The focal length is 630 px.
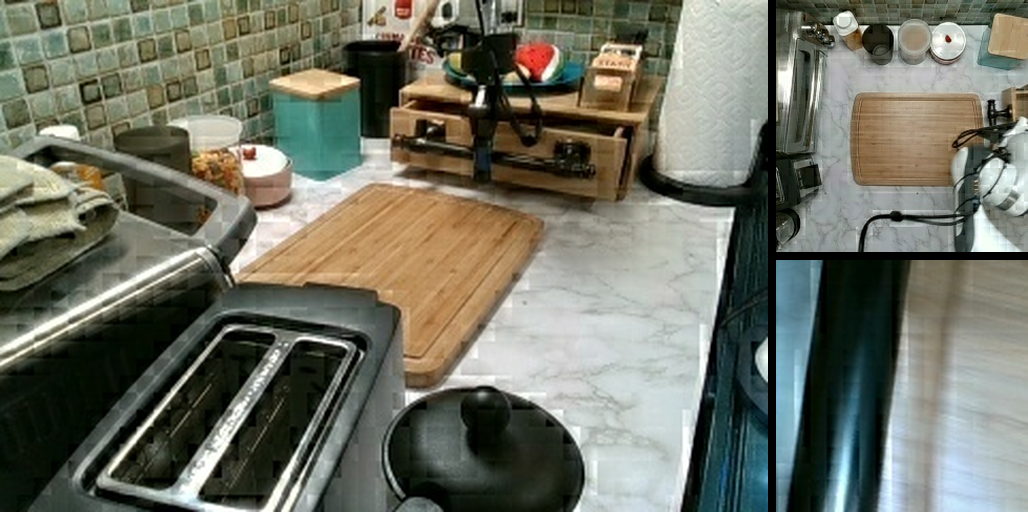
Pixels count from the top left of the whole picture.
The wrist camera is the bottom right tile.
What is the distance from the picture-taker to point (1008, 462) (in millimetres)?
218

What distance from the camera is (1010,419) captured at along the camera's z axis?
219 mm

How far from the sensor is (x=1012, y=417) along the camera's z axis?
219 millimetres

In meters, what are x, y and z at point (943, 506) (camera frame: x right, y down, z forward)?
(0.014, 0.040, 0.214)

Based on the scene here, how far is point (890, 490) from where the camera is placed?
212 millimetres

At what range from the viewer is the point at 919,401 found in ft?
0.701

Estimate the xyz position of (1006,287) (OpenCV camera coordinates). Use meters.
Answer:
(0.037, -0.035, 0.220)

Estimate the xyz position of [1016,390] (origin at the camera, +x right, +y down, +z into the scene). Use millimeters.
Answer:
(39, 2, 220)

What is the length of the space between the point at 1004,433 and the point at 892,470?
0.132 ft

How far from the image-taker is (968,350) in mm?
217

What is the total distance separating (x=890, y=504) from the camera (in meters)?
0.212

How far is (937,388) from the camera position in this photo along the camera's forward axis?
0.705 ft

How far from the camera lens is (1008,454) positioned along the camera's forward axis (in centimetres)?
21.9
